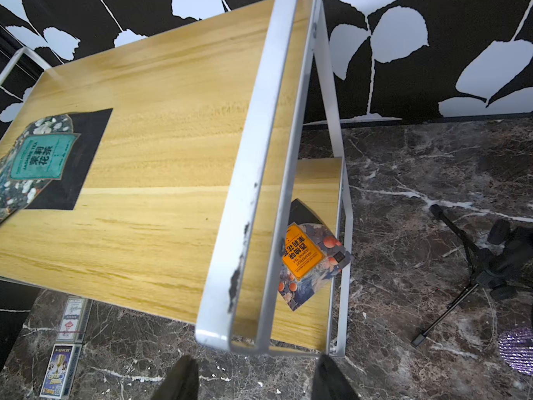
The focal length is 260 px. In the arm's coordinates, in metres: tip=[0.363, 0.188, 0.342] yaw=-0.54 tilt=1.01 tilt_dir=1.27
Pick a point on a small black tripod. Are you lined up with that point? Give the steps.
Small black tripod: pixel (490, 270)
Spot straight below the gripper: (252, 364)
Offset right in the picture ≈ 0.182 m
Offset up in the picture ≈ 0.088 m
Picture right, in the arm's axes = (cos(yaw), sin(yaw)) = (cos(-0.54), sin(-0.54)) = (0.858, -0.514)
Picture up, in the arm's axes = (-sin(yaw), cos(yaw)) = (0.514, 0.858)
Move = offset right × picture right + offset up × picture up = 0.182 × (0.858, -0.514) + 0.088 × (0.514, 0.858) = (0.201, -0.018) m
Goal = tip + move = (0.363, 0.188) + (0.201, -0.018) = (0.564, 0.170) m
Length of the move = √(0.201² + (-0.018)²) = 0.202 m
Lined up (within 0.02 m)? 0.202 ≥ 0.02, so no
